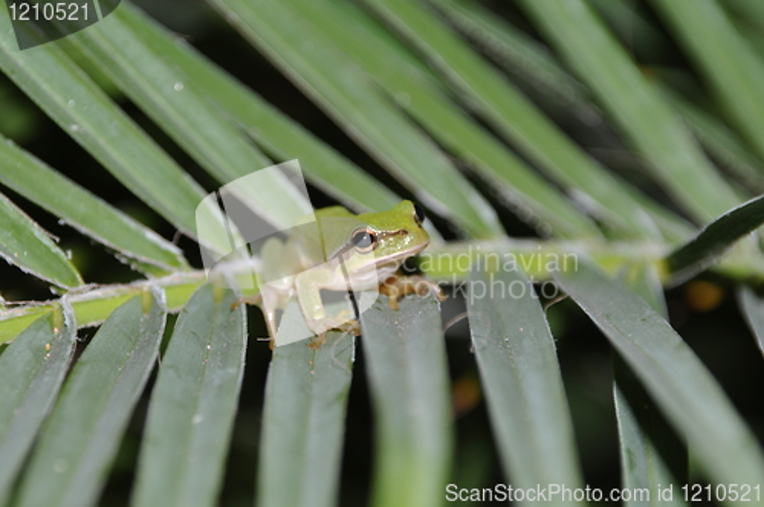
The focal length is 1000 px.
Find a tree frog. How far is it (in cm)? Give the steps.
Location: (341, 263)
Endpoints: (237, 303), (425, 232)
Size in pixels = √((425 − 237)² + (303 − 232)²) = 201 px
Physical size ≈ 3.7 cm
Depth = focal length × physical size / size in pixels = 1000 × 3.7 / 201 = 18.4 cm
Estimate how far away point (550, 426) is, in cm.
12.7
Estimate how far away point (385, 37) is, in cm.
20.6
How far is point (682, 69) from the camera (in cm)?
24.5
